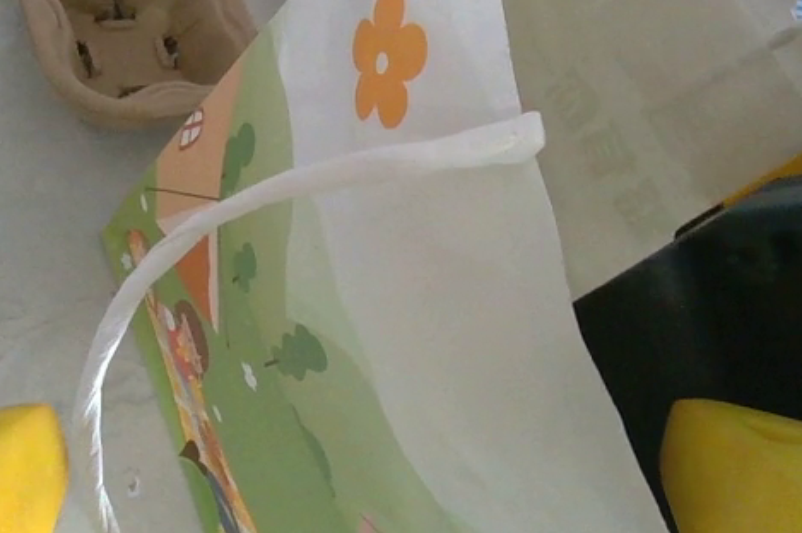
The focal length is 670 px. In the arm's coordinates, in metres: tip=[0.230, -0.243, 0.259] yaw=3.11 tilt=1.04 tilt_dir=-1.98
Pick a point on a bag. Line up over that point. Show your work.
Bag: pixel (341, 262)
Going straight down, the gripper lands at: (44, 500)
Gap right in the image ≈ 0.010 m
Gap up in the image ≈ 0.035 m
Image right, in the arm's axes = (cos(yaw), sin(yaw)) = (cos(3.11), sin(3.11)) = (-1.000, 0.032)
Image up, in the arm's axes = (-sin(yaw), cos(yaw)) = (-0.032, -1.000)
Move = gap right × image right + gap up × image up = 0.010 × (-1.000, 0.032) + 0.035 × (-0.032, -1.000) = (-0.011, -0.035) m
Target = tip + move = (0.230, -0.243) + (-0.011, -0.035) = (0.219, -0.278) m
Distance to move = √((-0.011)² + (-0.035)²) = 0.037 m
Lined up before moving (within 0.02 m)? 0.037 ≥ 0.02, so no
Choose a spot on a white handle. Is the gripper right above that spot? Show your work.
White handle: pixel (515, 140)
Going straight down, the gripper lands at: (44, 500)
Gap right in the image ≈ 0.012 m
Gap up in the image ≈ 0.040 m
Image right, in the arm's axes = (cos(yaw), sin(yaw)) = (cos(3.11), sin(3.11)) = (-1.000, 0.032)
Image up, in the arm's axes = (-sin(yaw), cos(yaw)) = (-0.032, -1.000)
Move = gap right × image right + gap up × image up = 0.012 × (-1.000, 0.032) + 0.040 × (-0.032, -1.000) = (-0.013, -0.040) m
Target = tip + move = (0.230, -0.243) + (-0.013, -0.040) = (0.217, -0.283) m
Distance to move = √((-0.013)² + (-0.040)²) = 0.042 m
Lined up (within 0.02 m)? 0.042 ≥ 0.02, so no
